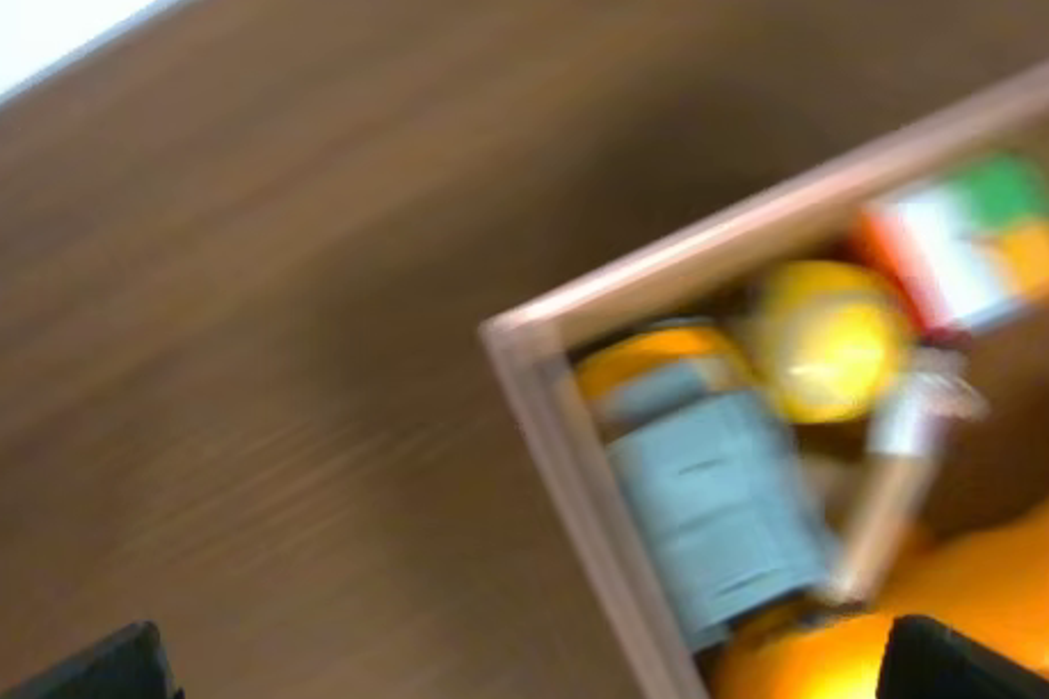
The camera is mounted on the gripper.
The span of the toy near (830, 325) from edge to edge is 5.1 centimeters.
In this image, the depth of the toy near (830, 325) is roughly 24.1 centimeters.
